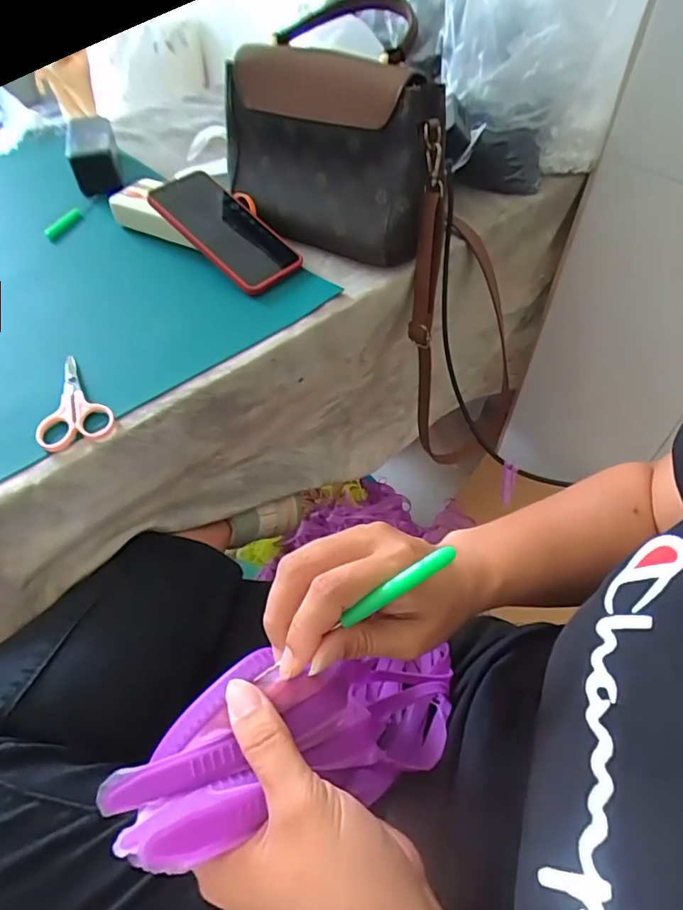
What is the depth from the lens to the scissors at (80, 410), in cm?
43.8
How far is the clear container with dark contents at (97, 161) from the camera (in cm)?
66.9
